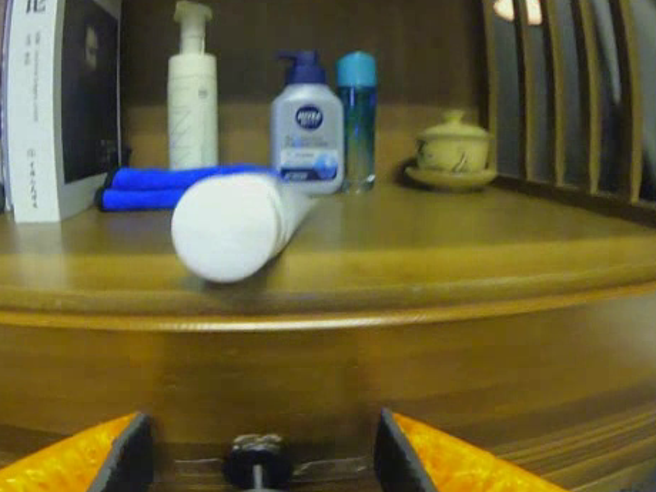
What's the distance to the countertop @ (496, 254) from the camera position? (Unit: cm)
roughly 19.9 cm
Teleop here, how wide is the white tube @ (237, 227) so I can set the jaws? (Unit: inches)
roughly 1.5 in
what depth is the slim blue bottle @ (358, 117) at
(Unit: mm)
roughly 405 mm
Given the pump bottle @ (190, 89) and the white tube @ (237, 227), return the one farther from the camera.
the pump bottle
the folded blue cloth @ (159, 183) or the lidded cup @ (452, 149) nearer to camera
the folded blue cloth
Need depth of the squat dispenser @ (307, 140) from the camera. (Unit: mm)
roughly 381 mm
